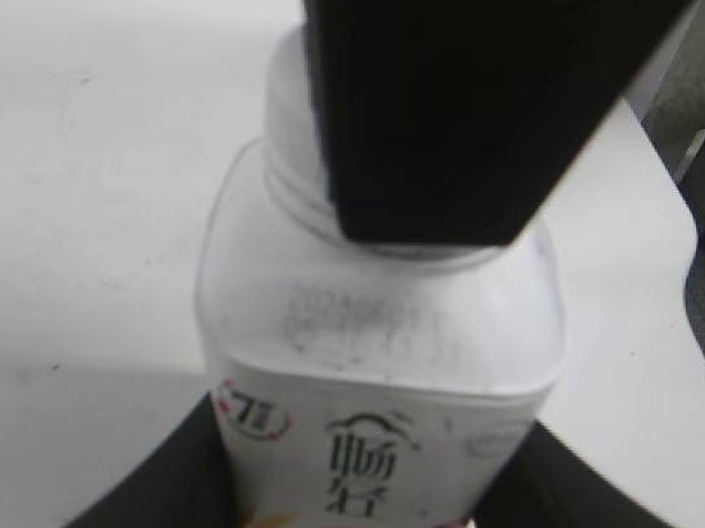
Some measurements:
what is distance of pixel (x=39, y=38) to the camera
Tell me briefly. It's about 0.298 metres away.
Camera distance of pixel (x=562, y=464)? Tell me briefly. Maybe 0.090 metres.
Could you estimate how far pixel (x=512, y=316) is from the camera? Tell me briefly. Approximately 0.084 metres.
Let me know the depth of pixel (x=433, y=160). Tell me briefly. It's roughly 0.064 metres from the lens.
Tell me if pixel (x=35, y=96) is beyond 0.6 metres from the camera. Nope.
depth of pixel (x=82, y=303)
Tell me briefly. Looks like 0.195 metres.
